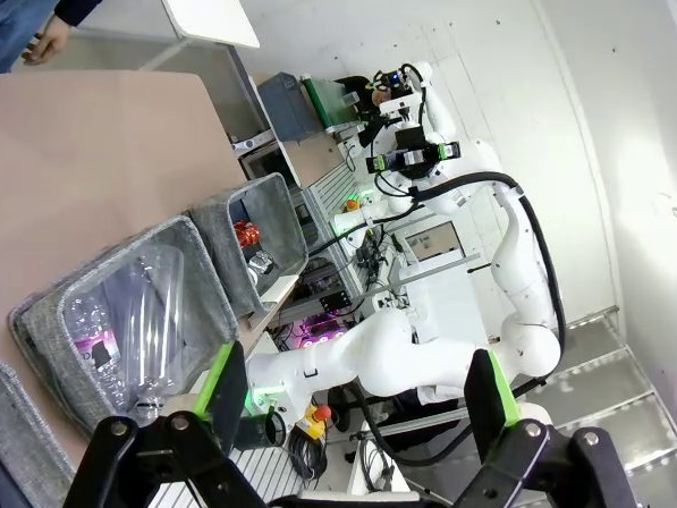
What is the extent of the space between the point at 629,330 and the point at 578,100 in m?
2.00

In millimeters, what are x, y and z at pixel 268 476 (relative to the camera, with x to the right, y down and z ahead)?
(-168, 540, 889)

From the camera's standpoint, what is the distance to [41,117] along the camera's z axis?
46.0cm

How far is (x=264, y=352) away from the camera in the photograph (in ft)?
3.43

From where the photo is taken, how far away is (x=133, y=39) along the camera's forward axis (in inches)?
78.97

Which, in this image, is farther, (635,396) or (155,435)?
(635,396)

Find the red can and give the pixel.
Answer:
[246,235]

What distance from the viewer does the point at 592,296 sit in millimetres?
3343

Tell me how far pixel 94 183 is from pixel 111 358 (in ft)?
0.86

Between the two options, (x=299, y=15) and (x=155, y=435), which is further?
(x=299, y=15)

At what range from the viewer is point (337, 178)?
237.8cm

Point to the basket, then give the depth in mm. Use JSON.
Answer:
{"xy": [281, 205], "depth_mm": 934}

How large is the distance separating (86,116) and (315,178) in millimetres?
1525

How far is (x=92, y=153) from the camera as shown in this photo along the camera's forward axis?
1.794 ft

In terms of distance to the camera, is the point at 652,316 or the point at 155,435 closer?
the point at 155,435

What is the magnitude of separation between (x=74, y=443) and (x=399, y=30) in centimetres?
345.6

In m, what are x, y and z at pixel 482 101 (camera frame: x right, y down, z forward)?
(1.180, -1.245, 3.074)

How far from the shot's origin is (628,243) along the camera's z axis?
2634 mm

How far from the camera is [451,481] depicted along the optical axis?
2506 mm
